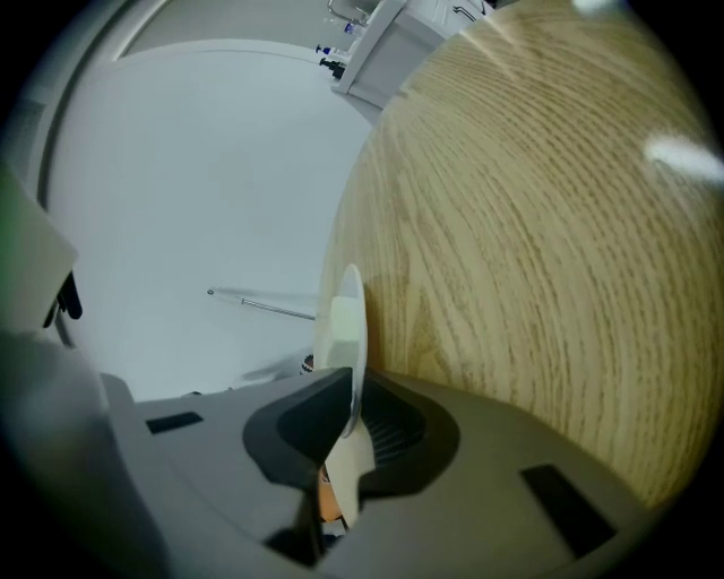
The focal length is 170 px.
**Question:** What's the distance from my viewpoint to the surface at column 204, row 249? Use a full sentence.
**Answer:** The surface at column 204, row 249 has a depth from the camera of 55.5 centimeters.

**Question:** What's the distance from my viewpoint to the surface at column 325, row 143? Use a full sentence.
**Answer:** The surface at column 325, row 143 has a depth from the camera of 56.8 centimeters.

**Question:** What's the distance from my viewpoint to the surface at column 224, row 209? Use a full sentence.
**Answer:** The surface at column 224, row 209 has a depth from the camera of 53.6 centimeters.

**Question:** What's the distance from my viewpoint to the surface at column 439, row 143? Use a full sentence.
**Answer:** The surface at column 439, row 143 has a depth from the camera of 9.2 centimeters.

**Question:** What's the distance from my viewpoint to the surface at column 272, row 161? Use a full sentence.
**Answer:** The surface at column 272, row 161 has a depth from the camera of 53.2 centimeters.

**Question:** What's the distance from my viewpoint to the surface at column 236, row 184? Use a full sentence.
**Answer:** The surface at column 236, row 184 has a depth from the camera of 52.0 centimeters.

